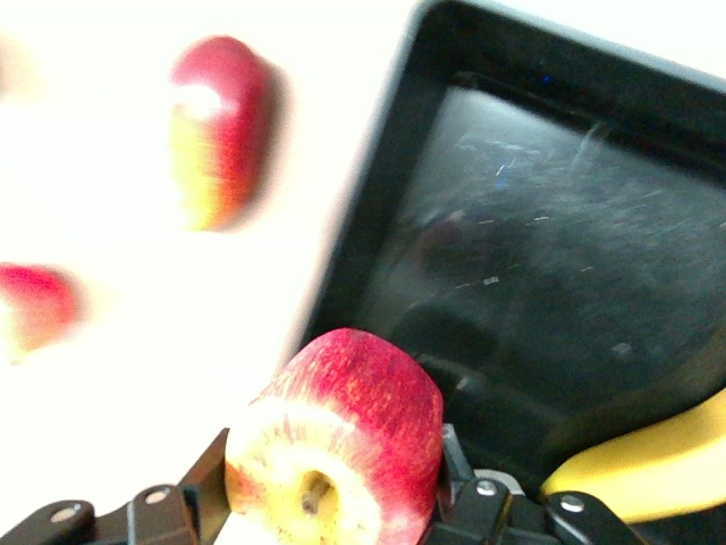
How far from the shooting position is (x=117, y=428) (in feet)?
1.31

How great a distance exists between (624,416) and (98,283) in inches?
15.51

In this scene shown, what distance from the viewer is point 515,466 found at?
29.3 centimetres

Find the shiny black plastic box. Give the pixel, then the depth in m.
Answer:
(545, 262), 0.251 m

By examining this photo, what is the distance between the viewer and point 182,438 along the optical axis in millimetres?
379

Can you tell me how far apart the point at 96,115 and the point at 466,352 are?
305 millimetres

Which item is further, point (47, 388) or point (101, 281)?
point (47, 388)

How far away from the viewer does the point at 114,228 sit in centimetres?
33.5

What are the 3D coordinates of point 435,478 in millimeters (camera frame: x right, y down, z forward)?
(20, 58, 126)

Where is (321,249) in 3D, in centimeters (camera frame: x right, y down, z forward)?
(-3.0, -1.9, 29.0)

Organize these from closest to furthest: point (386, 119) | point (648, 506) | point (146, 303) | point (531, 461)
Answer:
point (386, 119) → point (648, 506) → point (531, 461) → point (146, 303)

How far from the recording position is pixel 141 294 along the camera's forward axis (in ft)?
1.14

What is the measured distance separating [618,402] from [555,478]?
60 mm

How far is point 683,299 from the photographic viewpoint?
0.24 metres

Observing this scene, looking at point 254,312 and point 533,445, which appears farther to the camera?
point 254,312

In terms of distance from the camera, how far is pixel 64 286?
1.180 feet

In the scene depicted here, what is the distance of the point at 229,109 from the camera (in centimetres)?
23.3

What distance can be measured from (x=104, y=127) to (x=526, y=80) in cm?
28.3
